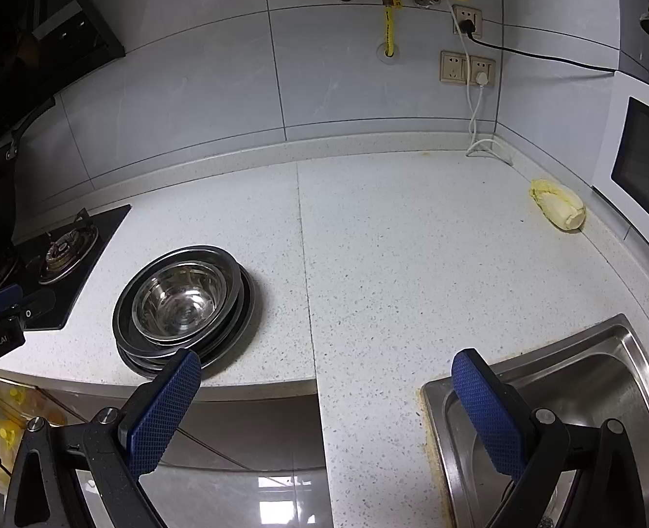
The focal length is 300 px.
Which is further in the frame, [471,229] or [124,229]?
[124,229]

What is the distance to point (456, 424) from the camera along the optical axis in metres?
0.240

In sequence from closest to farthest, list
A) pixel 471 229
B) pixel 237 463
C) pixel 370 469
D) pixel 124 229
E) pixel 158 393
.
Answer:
pixel 158 393 → pixel 370 469 → pixel 471 229 → pixel 124 229 → pixel 237 463

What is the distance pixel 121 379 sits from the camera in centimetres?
29.6

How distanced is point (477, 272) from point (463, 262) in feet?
0.093

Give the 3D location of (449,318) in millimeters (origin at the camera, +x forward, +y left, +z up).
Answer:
(337, -153, -65)

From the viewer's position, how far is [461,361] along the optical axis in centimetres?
10.2

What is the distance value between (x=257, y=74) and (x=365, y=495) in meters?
0.747

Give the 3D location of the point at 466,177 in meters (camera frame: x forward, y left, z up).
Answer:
(0.596, -0.319, 0.193)

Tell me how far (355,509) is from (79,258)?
2.203 ft

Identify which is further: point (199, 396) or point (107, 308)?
point (107, 308)

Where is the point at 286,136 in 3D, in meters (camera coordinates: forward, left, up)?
(0.677, 0.092, 0.308)

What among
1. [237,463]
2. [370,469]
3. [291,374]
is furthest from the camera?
[237,463]

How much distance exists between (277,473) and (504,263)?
96.0 centimetres

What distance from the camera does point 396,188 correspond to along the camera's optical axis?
22.49 inches

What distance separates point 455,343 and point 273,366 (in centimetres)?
20.7

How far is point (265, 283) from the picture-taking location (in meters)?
0.406

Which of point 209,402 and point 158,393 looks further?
point 209,402

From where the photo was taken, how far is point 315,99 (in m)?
0.621

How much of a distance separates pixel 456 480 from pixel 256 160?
0.726 meters

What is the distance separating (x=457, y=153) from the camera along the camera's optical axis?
69.9cm

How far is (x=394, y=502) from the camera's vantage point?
0.193 m

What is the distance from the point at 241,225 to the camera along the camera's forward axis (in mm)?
518
